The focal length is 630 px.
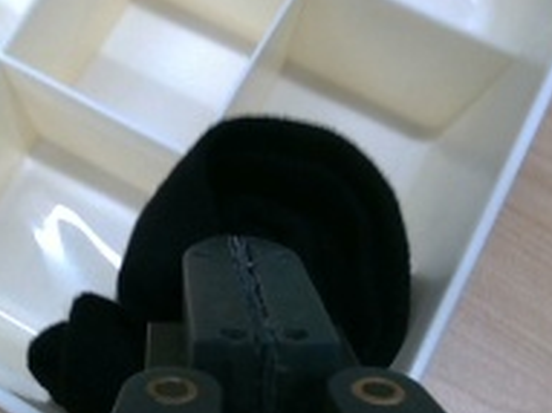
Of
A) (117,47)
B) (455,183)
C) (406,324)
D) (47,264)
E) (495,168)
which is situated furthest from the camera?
(117,47)

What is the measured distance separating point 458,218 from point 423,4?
112 millimetres

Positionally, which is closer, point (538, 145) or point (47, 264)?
point (47, 264)

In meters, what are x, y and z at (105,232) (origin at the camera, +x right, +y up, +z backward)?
(-0.053, -0.008, -0.189)

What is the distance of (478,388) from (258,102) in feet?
0.351

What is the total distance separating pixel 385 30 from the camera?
17.9 centimetres

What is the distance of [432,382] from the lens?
0.189 m

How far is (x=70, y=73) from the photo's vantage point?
194mm

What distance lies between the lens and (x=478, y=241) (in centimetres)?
12.1

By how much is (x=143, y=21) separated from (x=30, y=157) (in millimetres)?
60

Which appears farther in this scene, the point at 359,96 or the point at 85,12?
the point at 359,96

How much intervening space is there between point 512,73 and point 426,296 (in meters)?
0.076

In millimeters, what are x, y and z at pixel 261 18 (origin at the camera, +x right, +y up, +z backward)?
(-5, 58, -200)

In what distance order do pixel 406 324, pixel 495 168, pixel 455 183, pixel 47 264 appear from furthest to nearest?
pixel 47 264, pixel 455 183, pixel 495 168, pixel 406 324

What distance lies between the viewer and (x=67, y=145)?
0.188m

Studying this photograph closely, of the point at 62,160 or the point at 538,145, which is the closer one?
the point at 62,160

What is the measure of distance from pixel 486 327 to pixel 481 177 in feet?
0.240

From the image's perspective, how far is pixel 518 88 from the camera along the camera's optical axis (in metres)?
0.153

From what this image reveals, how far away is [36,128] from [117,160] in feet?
0.106

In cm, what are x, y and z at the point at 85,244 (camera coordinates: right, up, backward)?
(-5.9, -1.1, -18.7)

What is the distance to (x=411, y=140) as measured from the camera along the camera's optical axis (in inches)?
8.23

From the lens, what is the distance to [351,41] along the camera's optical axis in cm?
19.0

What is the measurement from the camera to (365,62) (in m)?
0.195
